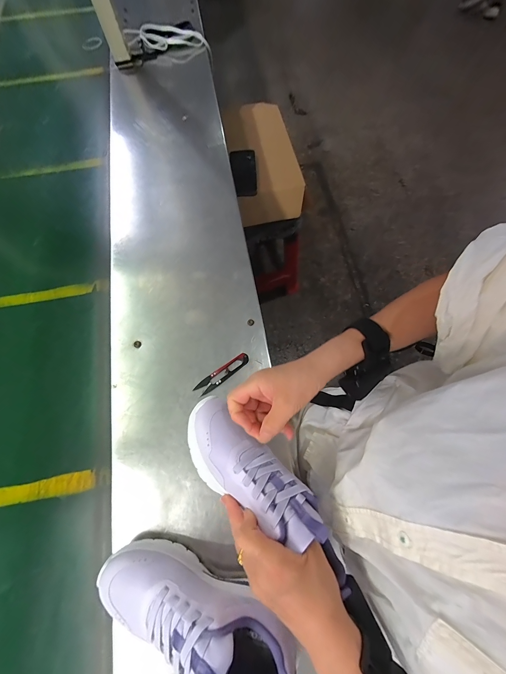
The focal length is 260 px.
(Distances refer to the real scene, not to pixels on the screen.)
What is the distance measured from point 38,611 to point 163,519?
0.20 m

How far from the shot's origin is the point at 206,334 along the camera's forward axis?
1.505ft

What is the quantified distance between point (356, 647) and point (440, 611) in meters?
0.09

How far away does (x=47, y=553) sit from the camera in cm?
38.1

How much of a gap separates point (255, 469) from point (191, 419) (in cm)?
10.1

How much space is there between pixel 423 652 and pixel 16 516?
52.1 centimetres

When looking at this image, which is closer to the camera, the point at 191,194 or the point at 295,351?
the point at 191,194

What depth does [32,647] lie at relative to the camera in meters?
0.35

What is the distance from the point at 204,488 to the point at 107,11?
1.00 m

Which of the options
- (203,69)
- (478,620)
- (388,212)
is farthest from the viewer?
(388,212)

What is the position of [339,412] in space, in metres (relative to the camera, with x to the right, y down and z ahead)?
(0.140, 0.122, 0.429)

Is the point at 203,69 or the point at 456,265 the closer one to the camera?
the point at 456,265

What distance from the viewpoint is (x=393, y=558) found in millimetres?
226

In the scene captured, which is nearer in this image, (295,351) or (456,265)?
(456,265)

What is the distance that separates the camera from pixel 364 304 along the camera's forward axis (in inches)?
47.96

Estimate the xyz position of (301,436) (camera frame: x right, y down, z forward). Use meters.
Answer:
(0.082, 0.169, 0.451)

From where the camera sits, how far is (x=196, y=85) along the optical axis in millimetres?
682

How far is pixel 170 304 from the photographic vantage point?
0.48 m

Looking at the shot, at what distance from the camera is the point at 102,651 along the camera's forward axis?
1.119 ft

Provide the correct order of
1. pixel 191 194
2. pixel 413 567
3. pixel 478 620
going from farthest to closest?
pixel 191 194 > pixel 413 567 > pixel 478 620

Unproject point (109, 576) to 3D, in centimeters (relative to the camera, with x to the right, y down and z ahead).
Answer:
(-16.8, 28.2, 31.1)

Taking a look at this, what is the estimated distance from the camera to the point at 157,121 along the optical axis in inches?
24.37

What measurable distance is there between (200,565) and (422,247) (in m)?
1.45
